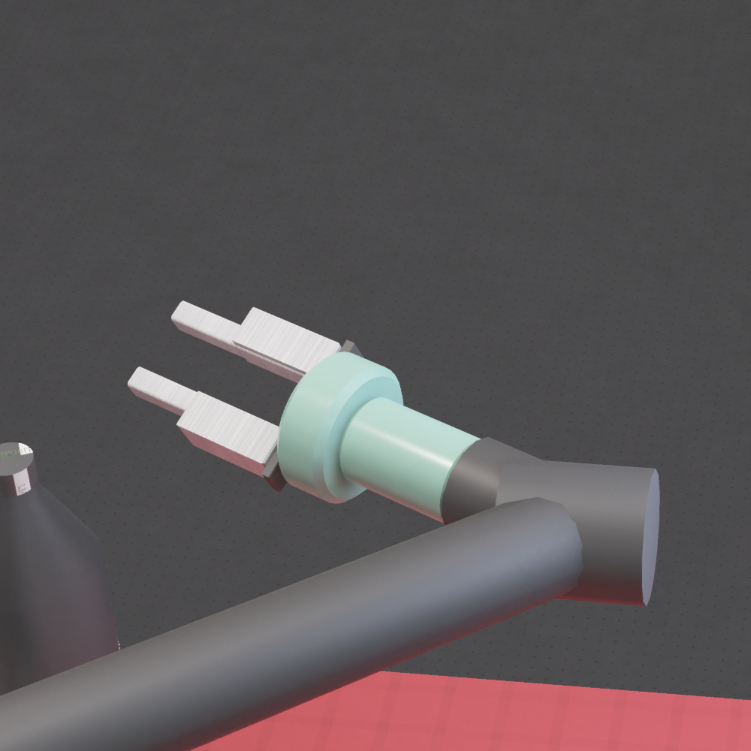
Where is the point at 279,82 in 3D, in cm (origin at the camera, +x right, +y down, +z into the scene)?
(-13.8, -42.0, 414.3)

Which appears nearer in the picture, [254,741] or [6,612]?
[6,612]

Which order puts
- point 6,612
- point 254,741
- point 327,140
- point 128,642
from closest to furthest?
point 6,612 < point 254,741 < point 128,642 < point 327,140

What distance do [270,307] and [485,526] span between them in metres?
2.239

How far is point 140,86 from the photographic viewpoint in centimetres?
416.4

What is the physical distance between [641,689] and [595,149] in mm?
1054

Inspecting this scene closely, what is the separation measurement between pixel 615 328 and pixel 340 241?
0.416 metres

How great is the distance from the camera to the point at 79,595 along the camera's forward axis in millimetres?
1677

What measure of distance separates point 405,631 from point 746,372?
2.149 metres

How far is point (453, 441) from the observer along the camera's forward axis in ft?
5.174

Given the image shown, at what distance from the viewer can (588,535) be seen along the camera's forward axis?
1513 mm

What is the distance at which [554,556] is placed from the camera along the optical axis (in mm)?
1501

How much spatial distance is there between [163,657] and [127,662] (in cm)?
1.8

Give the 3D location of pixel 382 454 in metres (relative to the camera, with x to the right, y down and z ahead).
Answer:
(0.004, 0.044, 1.587)

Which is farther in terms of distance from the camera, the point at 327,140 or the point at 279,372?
the point at 327,140

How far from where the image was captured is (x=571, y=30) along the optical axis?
4.196 meters

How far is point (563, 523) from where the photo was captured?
151.1cm

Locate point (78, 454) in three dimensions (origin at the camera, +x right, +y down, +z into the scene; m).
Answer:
(-0.361, 0.096, 3.508)

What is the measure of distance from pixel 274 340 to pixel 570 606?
1.617 metres

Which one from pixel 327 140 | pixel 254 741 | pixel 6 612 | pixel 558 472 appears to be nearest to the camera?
pixel 558 472

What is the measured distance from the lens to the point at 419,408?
11.576 ft

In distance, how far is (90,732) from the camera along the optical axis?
131.6 cm

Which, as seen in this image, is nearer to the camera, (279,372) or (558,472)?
(558,472)
